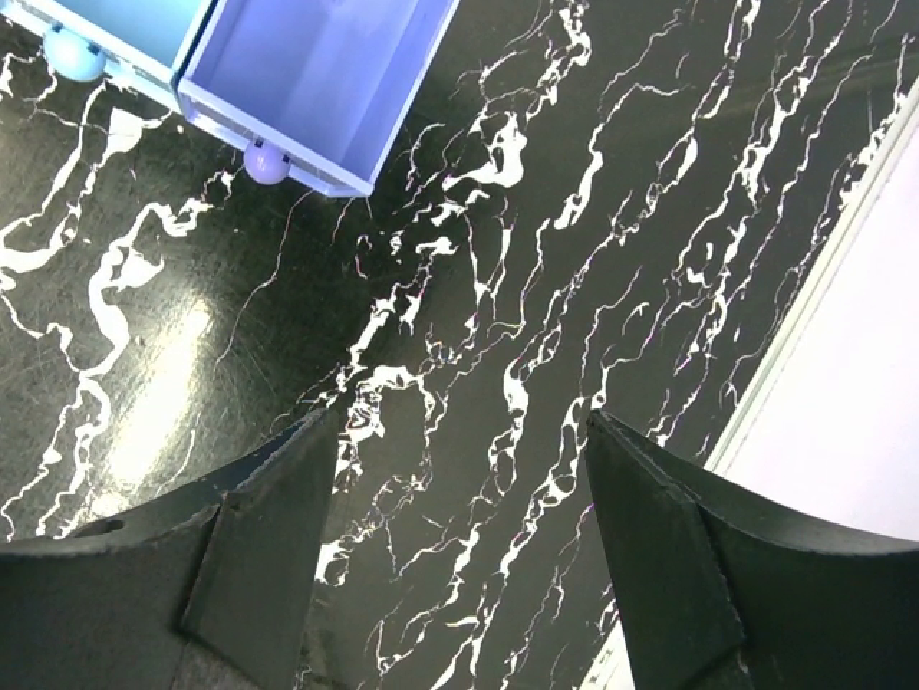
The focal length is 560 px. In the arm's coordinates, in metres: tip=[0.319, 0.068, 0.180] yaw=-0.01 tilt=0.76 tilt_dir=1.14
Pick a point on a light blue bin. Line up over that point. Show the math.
Light blue bin: pixel (101, 36)
Going straight down, the gripper lands at: (347, 333)
Error right in the image: about -0.087 m
Error up in the image: about 0.113 m
Image right, in the arm's axes = (cos(yaw), sin(yaw)) = (cos(-0.01), sin(-0.01)) = (1.000, -0.010)
Image up, in the arm's axes = (-sin(yaw), cos(yaw)) = (0.010, 1.000)
Move = error right * image right + error up * image up = -0.087 * (1.000, -0.010) + 0.113 * (0.010, 1.000) = (-0.086, 0.114) m
Target = tip + move = (0.319, 0.068) + (-0.086, 0.114) = (0.233, 0.182) m
Distance to move = sqrt((-0.086)^2 + 0.114^2) = 0.143 m
Lined up before moving (within 0.02 m)? 0.143 >= 0.02, so no
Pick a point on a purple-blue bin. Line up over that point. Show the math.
Purple-blue bin: pixel (308, 85)
Going straight down, the gripper lands at: (347, 333)
Error right in the image: about -0.015 m
Error up in the image: about 0.123 m
Image right, in the arm's axes = (cos(yaw), sin(yaw)) = (cos(-0.01), sin(-0.01)) = (1.000, -0.010)
Image up, in the arm's axes = (-sin(yaw), cos(yaw)) = (0.010, 1.000)
Move = error right * image right + error up * image up = -0.015 * (1.000, -0.010) + 0.123 * (0.010, 1.000) = (-0.014, 0.123) m
Target = tip + move = (0.319, 0.068) + (-0.014, 0.123) = (0.305, 0.191) m
Distance to move = sqrt((-0.014)^2 + 0.123^2) = 0.124 m
Lined up before moving (within 0.02 m)? 0.124 >= 0.02, so no
